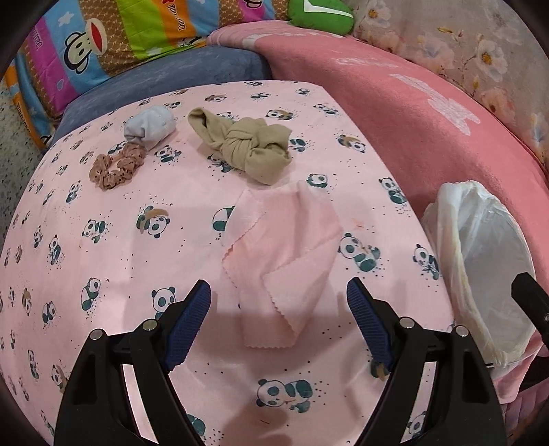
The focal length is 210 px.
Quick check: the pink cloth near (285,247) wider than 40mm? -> Yes
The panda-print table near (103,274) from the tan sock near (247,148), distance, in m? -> ~0.16m
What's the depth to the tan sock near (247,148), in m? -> It's 0.17m away.
